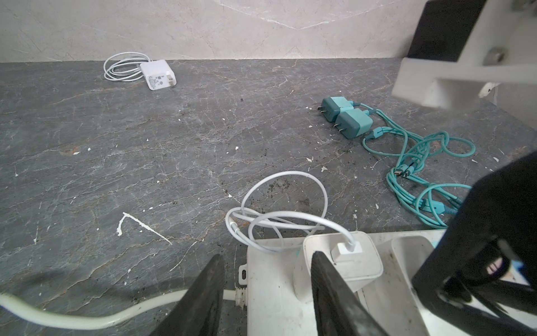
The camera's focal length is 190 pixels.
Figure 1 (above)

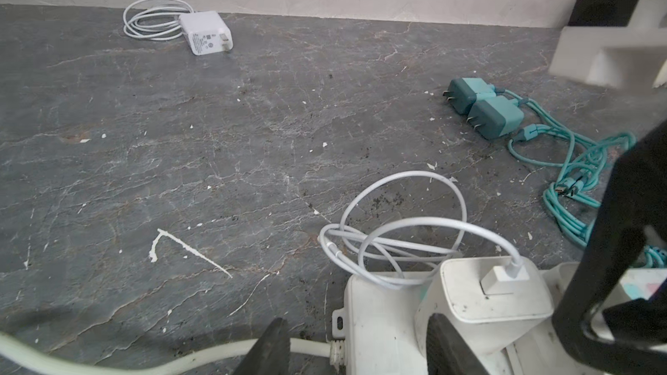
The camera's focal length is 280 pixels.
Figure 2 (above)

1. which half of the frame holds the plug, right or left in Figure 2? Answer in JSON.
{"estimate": "right"}
